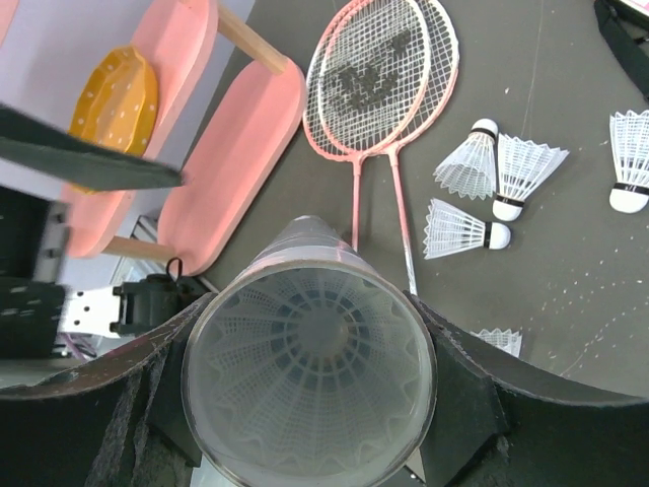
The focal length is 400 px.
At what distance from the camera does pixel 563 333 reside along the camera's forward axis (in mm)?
356

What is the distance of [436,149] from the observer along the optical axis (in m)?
0.460

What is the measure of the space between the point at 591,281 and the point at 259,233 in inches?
16.71

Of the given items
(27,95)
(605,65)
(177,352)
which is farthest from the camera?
(27,95)

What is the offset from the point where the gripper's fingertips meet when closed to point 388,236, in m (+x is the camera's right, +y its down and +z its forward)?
(0.081, -0.032, 0.326)

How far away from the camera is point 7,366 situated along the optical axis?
0.573 ft

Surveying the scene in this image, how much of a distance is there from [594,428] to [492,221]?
39.0 cm

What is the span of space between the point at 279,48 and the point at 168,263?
399 mm

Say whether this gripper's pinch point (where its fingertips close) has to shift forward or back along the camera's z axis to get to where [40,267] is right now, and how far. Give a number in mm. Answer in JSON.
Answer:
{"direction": "forward", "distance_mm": 62}

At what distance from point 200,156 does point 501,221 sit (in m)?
0.498

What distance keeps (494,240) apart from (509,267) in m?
0.033

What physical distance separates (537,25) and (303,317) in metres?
0.456

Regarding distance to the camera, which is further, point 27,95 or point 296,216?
point 27,95

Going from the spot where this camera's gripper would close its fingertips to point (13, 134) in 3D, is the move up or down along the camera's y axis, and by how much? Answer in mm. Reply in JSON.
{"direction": "up", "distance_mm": 68}

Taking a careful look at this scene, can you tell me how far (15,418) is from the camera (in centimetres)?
4.5

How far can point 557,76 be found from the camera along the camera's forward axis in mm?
396

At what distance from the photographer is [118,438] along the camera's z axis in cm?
6.5

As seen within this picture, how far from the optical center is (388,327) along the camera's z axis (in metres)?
0.110

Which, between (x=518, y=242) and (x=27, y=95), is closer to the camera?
(x=518, y=242)

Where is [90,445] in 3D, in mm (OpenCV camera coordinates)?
(-34, 29, 58)

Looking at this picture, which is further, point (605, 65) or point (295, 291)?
point (605, 65)

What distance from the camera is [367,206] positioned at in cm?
50.0

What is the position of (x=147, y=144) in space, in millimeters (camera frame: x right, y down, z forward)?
(-206, -119, 461)

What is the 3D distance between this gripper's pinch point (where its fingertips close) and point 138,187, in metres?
0.114

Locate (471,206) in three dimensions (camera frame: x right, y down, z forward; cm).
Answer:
(15.7, -4.3, 42.5)

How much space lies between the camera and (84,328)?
0.484m

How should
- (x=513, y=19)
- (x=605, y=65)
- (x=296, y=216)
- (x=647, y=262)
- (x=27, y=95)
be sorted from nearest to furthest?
(x=647, y=262) < (x=605, y=65) < (x=513, y=19) < (x=296, y=216) < (x=27, y=95)
